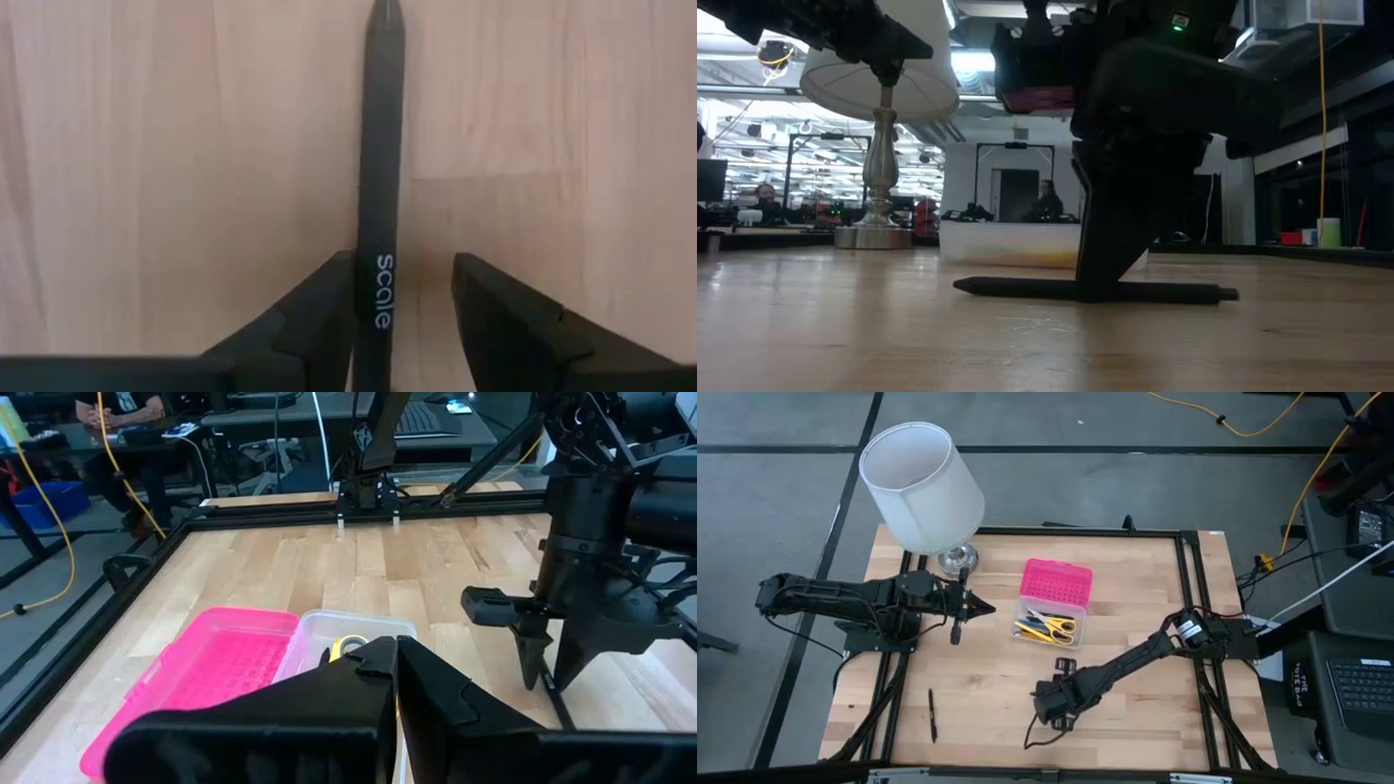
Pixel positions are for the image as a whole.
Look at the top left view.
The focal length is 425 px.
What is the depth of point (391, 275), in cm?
9.4
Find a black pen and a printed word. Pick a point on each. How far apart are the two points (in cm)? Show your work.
Black pen: at (380, 132), depth ~ 9.0 cm
Printed word: at (384, 292), depth ~ 9.4 cm
Offset in the image plane ~ 3.5 cm
Depth offset = 9.4 - 9.0 = 0.4 cm
Straight-line distance = sqrt(offset in the image plane**2 + depth offset**2) = sqrt(3.5**2 + 0.4**2) = 3.5 cm
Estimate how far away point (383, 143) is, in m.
0.09
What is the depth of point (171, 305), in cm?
9.1
